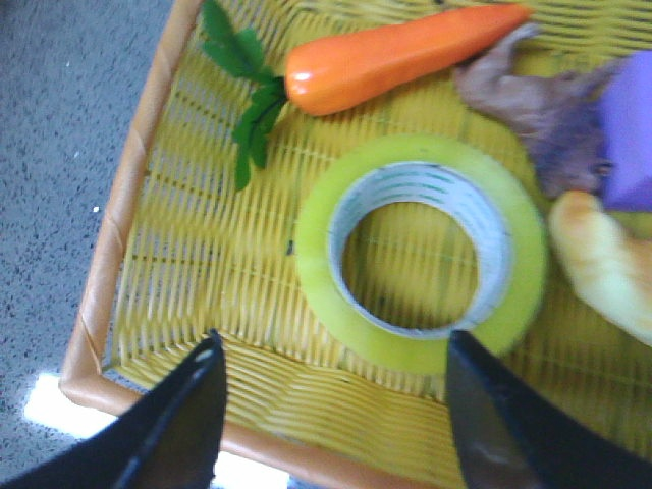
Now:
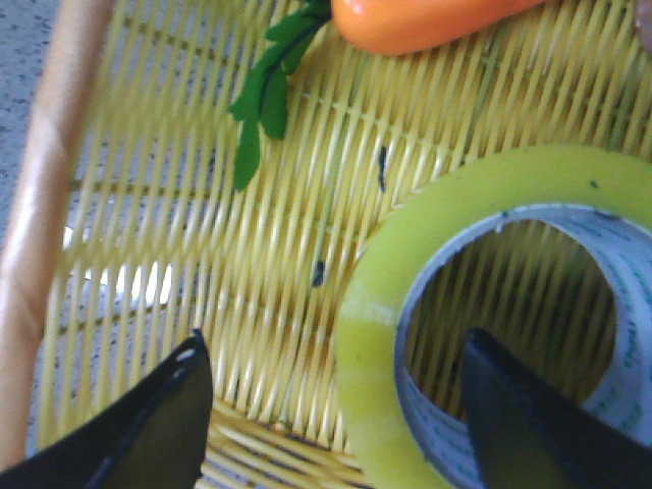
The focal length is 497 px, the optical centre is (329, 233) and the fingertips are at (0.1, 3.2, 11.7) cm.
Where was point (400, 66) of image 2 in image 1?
[332, 125]
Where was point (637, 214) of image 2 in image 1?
[451, 163]
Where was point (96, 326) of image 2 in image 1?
[152, 261]
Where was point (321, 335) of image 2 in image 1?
[293, 286]
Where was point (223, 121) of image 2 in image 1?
[227, 158]
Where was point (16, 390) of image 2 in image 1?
[107, 284]
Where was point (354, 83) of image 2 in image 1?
[306, 135]
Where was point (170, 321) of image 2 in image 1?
[195, 274]
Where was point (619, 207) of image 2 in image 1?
[440, 160]
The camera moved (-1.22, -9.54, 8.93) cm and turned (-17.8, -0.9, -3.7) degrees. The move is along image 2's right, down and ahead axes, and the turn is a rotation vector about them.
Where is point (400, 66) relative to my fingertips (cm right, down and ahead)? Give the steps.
In image 1: (332, 125)
Lens distortion: small
Without the rotation = (332, 125) rotated by (17.8, 0.9, 3.7) degrees = (354, -54)
Parallax in y = -54 - 66 = -120 px
Pixels from centre = -54 - 233 = -287 px
Depth = (focal length * move down - pixels from centre * move ahead) / parallax = (497 * (-9.54) - (-287) * 8.93) / (-120) = (-4741.38 - (-2562.91)) / (-120) = -2178.47 / (-120) = 18.2 cm
Right of the camera = (x - centre x) * depth / focal length = (400 - 329) * 18.2 / 497 = 2.6 cm
Down from the camera = (y - centre y) * depth / focal length = (66 - 233) * 18.2 / 497 = -6.1 cm
Offset = (right, down, depth) - fingertips = (2.6, -6.1, 18.2) - (0.1, 3.2, 11.7) = (2.5, -9.3, 6.5) cm
Is that point where the fingertips would close? no
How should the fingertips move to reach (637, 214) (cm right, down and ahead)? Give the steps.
In image 1: (451, 163)
Lens distortion: small
Without the rotation = (451, 163) rotated by (17.8, 0.9, 3.7) degrees = (482, 2)
Parallax in y = 2 - 214 = -212 px
Pixels from centre = 2 - 233 = -231 px
Depth = (focal length * move down - pixels from centre * move ahead) / parallax = (497 * (-9.54) - (-231) * 8.93) / (-212) = (-4741.38 - (-2062.83)) / (-212) = -2678.55 / (-212) = 12.6 cm
Right of the camera = (x - centre x) * depth / focal length = (637 - 329) * 12.6 / 497 = 7.8 cm
Down from the camera = (y - centre y) * depth / focal length = (214 - 233) * 12.6 / 497 = -0.5 cm
Offset = (right, down, depth) - fingertips = (7.8, -0.5, 12.6) - (0.1, 3.2, 11.7) = (7.7, -3.7, 0.9) cm
Is that point where the fingertips would close? no
